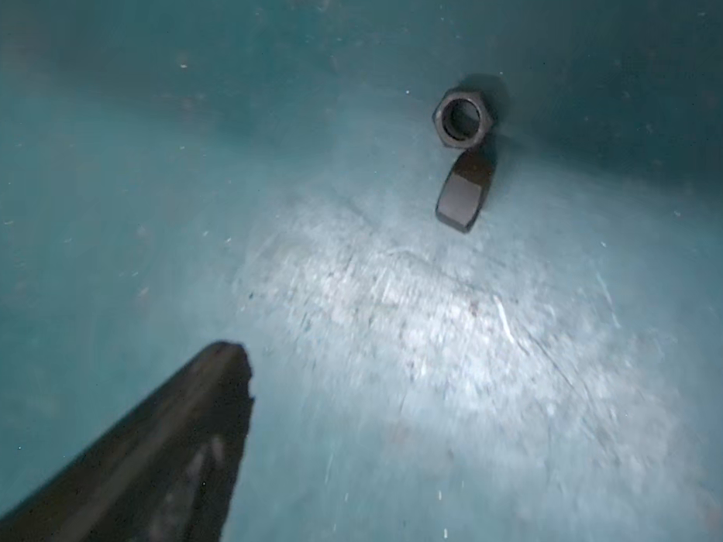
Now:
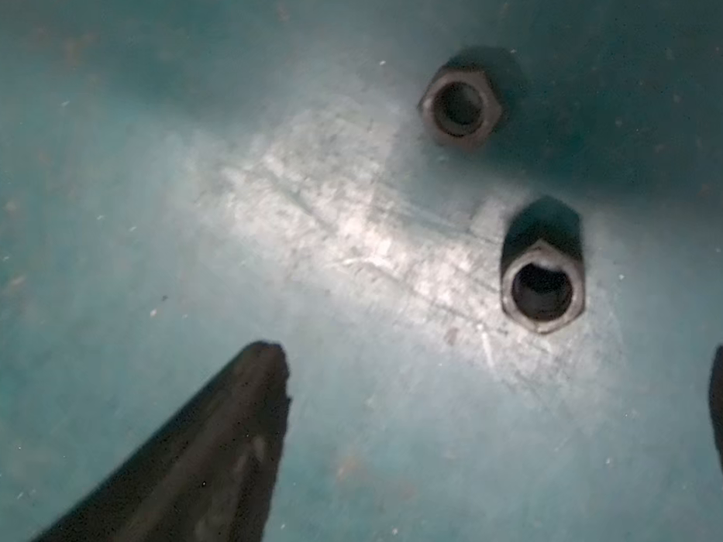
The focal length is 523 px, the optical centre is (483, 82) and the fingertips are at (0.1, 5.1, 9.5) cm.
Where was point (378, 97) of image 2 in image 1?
[405, 118]
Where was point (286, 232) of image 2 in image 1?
[342, 232]
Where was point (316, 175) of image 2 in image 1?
[362, 183]
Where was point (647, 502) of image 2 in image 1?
[655, 450]
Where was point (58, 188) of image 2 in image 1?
[176, 214]
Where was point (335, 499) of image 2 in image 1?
[388, 466]
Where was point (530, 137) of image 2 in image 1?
[519, 137]
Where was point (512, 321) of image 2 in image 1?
[520, 291]
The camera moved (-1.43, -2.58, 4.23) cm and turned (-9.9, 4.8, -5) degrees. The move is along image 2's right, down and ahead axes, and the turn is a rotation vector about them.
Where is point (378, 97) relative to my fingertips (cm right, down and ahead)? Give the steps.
Same point in image 1: (405, 118)
Lens distortion: small
Without the rotation = (405, 118) rotated by (9.9, -4.8, 5) degrees = (360, 18)
Parallax in y = 18 - 97 = -79 px
Pixels from centre = 18 - 82 = -64 px
Depth = (focal length * move down - pixels from centre * move ahead) / parallax = (523 * (-2.58) - (-64) * 4.23) / (-79) = (-1349.34 - (-270.72)) / (-79) = -1078.62 / (-79) = 13.7 cm
Right of the camera = (x - centre x) * depth / focal length = (378 - 483) * 13.7 / 523 = -2.8 cm
Down from the camera = (y - centre y) * depth / focal length = (97 - 82) * 13.7 / 523 = 0.4 cm
From the fingertips = (right, down, depth) - fingertips = (-2.8, 0.4, 13.7) - (0.1, 5.1, 9.5) = (-2.9, -4.7, 4.2) cm
Between the fingers? no
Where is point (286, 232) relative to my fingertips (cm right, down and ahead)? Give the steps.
Same point in image 1: (342, 232)
Lens distortion: small
Without the rotation = (342, 232) rotated by (9.9, -4.8, 5) degrees = (290, 126)
Parallax in y = 126 - 232 = -106 px
Pixels from centre = 126 - 82 = 44 px
Depth = (focal length * move down - pixels from centre * move ahead) / parallax = (523 * (-2.58) - 44 * 4.23) / (-106) = (-1349.34 - 186.12) / (-106) = -1535.46 / (-106) = 14.5 cm
Right of the camera ≈ -5.5 cm
Down from the camera ≈ 3.9 cm
From the fingertips = (right, down, depth) - fingertips = (-5.5, 3.9, 14.5) - (0.1, 5.1, 9.5) = (-5.6, -1.2, 5.0) cm
Between the fingers? no
